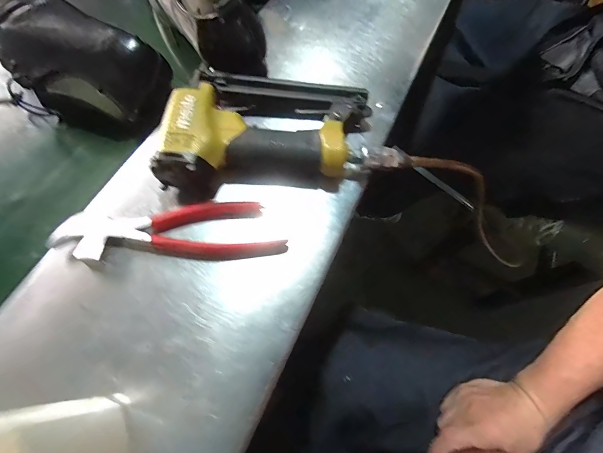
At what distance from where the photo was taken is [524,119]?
0.518 metres

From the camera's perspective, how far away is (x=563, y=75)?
0.550 metres

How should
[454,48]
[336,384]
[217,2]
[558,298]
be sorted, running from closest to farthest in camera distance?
1. [217,2]
2. [336,384]
3. [454,48]
4. [558,298]

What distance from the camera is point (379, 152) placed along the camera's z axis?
308 mm

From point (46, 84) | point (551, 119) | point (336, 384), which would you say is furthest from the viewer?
point (551, 119)

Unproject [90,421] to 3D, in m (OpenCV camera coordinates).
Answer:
(-0.128, 0.118, 0.197)

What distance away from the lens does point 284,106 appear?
0.346 meters

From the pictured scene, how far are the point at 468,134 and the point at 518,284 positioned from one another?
0.554m

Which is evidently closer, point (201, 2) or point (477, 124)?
point (201, 2)

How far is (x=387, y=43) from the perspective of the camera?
41.5 cm

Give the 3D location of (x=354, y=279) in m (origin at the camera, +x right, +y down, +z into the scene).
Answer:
(0.175, 0.175, 1.065)

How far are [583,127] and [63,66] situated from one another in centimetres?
69.4

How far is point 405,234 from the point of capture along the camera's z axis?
1006mm

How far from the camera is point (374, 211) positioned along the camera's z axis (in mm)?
1017

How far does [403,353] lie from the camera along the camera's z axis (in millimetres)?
478

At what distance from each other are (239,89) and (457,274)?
880mm

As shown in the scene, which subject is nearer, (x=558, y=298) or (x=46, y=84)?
(x=46, y=84)

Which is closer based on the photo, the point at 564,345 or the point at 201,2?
the point at 201,2

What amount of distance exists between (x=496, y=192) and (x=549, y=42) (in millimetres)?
278

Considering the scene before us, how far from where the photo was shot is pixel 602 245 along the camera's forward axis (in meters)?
0.572

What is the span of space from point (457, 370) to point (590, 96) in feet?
1.537

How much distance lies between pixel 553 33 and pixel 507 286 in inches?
24.50

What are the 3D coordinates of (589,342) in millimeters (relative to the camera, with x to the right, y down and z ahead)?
(310, 124, 347)
